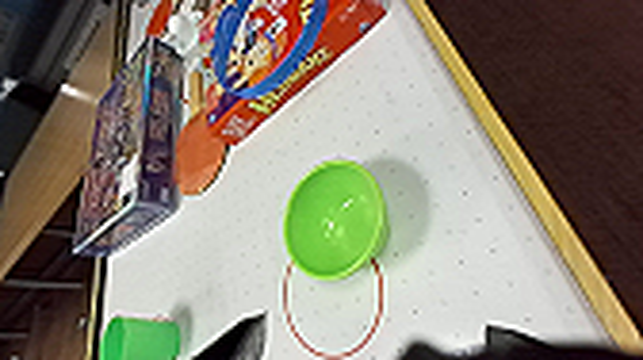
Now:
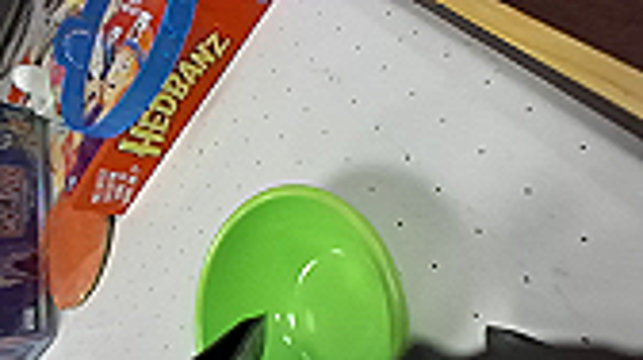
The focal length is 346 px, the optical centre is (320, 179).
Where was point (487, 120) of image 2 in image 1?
[460, 151]
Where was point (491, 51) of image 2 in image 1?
[475, 114]
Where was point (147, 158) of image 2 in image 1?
[260, 114]
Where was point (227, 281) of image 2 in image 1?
[304, 199]
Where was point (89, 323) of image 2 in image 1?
[202, 207]
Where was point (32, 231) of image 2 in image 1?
[168, 140]
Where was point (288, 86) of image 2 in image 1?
[363, 95]
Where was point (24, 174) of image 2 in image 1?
[167, 98]
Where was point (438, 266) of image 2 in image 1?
[412, 217]
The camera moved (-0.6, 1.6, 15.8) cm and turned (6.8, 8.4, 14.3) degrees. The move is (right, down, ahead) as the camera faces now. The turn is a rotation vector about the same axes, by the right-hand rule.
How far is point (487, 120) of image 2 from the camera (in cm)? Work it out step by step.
Same point in image 1: (460, 151)
Lens distortion: small
Corrected for the turn = (460, 151) rotated by (-6.8, -8.4, -14.3) degrees = (398, 166)
Parallax in x = 398 - 487 = -89 px
Pixels from centre = 398 - 320 = 78 px
Depth = (focal length · move right - pixels from centre · move ahead) / parallax = (346 · (-0.6) - 78 · 15.8) / (-89) = (-207.6 - 1232.4) / (-89) = -1440 / (-89) = 16.2 cm
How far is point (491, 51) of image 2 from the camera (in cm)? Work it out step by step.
Same point in image 1: (475, 114)
Lens distortion: small
Corrected for the turn = (475, 114) rotated by (-6.8, -8.4, -14.3) degrees = (401, 130)
Parallax in x = 401 - 491 = -90 px
Pixels from centre = 401 - 320 = 81 px
Depth = (focal length · move right - pixels from centre · move ahead) / parallax = (346 · (-0.6) - 81 · 15.8) / (-90) = (-207.6 - 1279.8) / (-90) = -1487.4 / (-90) = 16.5 cm
